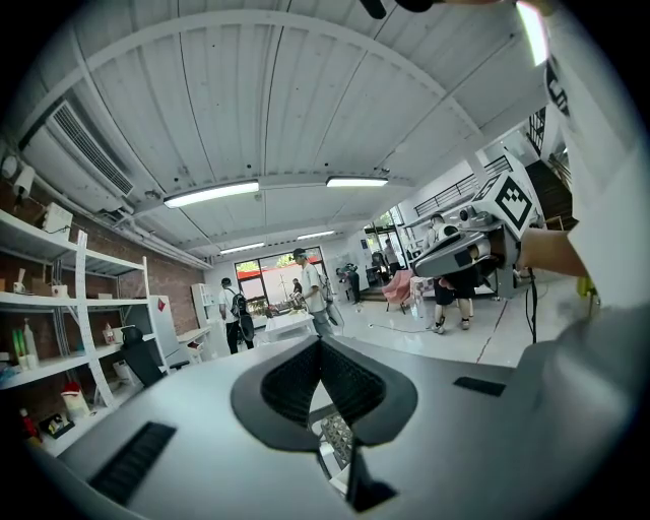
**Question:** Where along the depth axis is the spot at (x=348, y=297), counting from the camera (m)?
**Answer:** 5.07 meters

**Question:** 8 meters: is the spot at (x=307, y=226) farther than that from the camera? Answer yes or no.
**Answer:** No

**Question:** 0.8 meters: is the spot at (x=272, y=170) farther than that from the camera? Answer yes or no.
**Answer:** Yes

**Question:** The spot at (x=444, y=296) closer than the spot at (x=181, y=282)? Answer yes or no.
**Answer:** Yes

